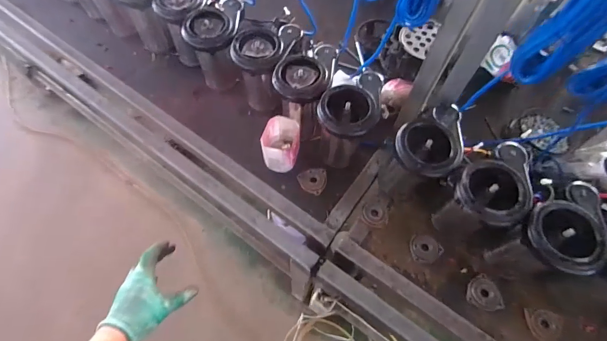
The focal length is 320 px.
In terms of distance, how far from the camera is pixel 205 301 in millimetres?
1307

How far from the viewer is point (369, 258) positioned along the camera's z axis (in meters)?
0.677

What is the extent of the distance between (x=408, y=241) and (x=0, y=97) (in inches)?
89.72

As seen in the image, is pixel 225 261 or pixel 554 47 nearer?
pixel 554 47

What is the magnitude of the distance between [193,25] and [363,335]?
122.8 cm

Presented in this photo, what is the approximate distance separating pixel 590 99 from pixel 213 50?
70.5cm

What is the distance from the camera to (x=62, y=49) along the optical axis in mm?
930

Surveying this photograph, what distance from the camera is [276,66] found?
0.677 metres

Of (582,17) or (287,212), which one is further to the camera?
(287,212)

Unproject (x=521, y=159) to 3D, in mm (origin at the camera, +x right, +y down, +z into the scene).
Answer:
(391, -20, 588)

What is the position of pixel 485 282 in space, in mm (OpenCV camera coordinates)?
(365, 224, 653)

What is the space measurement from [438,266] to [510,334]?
0.166m

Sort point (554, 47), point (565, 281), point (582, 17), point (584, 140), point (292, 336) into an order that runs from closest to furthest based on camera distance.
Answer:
point (582, 17), point (554, 47), point (565, 281), point (584, 140), point (292, 336)

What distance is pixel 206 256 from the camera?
1349mm

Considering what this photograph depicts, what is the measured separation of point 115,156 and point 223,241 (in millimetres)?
777

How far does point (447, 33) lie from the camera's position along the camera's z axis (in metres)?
0.547

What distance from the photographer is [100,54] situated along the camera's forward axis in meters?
0.933

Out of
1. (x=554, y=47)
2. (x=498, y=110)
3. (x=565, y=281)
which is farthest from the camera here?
(x=498, y=110)

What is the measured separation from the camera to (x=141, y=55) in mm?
926

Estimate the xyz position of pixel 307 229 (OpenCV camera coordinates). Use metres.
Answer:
(0.007, 0.129, 0.709)

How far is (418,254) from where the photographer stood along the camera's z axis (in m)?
0.687

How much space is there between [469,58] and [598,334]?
1.905ft

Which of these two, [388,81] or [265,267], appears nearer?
[388,81]
